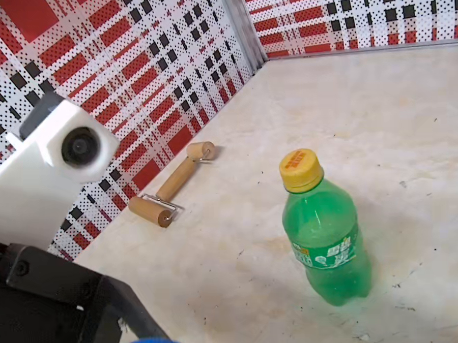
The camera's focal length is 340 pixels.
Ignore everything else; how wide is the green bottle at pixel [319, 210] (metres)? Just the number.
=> 0.057
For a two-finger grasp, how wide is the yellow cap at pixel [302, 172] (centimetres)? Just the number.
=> 2.9
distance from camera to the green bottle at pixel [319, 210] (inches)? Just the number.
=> 10.9
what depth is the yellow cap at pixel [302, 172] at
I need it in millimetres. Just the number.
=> 261
